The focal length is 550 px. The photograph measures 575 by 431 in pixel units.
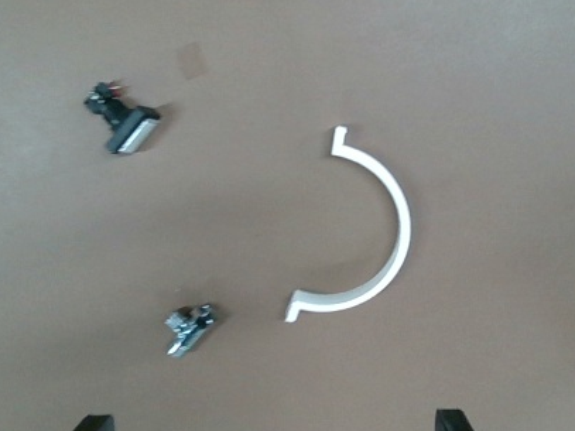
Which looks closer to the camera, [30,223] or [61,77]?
[61,77]

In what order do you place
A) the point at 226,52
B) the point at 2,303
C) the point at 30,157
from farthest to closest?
the point at 2,303, the point at 30,157, the point at 226,52

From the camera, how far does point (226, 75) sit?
509 millimetres

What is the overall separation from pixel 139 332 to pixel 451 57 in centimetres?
40.8

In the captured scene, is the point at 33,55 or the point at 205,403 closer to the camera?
the point at 33,55

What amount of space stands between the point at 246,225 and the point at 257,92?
0.127m

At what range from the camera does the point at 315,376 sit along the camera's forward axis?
0.565 metres

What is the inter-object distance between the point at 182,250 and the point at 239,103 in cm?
15.5

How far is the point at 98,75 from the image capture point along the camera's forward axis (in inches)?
20.40

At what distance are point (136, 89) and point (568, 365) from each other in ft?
1.657

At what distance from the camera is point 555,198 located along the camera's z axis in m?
0.506

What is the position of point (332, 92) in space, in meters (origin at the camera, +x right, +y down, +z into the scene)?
(0.042, -0.113, 0.504)

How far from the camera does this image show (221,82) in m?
0.510

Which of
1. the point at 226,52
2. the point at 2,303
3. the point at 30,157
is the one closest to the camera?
the point at 226,52

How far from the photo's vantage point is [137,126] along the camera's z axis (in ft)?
1.644

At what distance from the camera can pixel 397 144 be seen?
508 millimetres

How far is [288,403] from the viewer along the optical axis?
573 mm

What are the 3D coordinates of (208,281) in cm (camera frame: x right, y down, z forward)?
(-7.9, 6.7, 55.2)

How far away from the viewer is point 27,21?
0.513 m

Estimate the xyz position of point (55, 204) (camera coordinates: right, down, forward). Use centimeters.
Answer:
(-22.8, -1.1, 54.9)

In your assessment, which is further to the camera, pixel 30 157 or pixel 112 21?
pixel 30 157

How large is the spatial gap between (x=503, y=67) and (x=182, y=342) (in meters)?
0.403

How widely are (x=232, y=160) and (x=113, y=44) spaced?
151 millimetres
